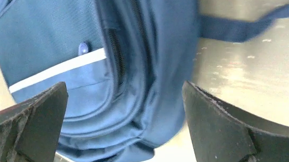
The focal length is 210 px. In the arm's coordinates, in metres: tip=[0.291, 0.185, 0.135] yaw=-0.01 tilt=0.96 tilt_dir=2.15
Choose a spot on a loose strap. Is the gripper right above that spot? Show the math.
Loose strap: at (248, 26)
Where the gripper would land: (160, 74)
Gap right in the picture ≈ 0.059 m
Gap up in the picture ≈ 0.044 m
Picture right, in the arm's axes = (cos(yaw), sin(yaw)) = (cos(-0.01), sin(-0.01)) = (1.000, -0.010)
Picture up, in the arm's axes = (-sin(yaw), cos(yaw)) = (0.010, 1.000)
Move = gap right × picture right + gap up × picture up = 0.059 × (1.000, -0.010) + 0.044 × (0.010, 1.000) = (0.059, 0.043) m
New position = tip + move = (0.291, 0.185) + (0.059, 0.043) = (0.350, 0.228) m
Length of the move = √(0.059² + 0.043²) = 0.073 m
Lined up (within 0.02 m)? 0.073 ≥ 0.02, so no
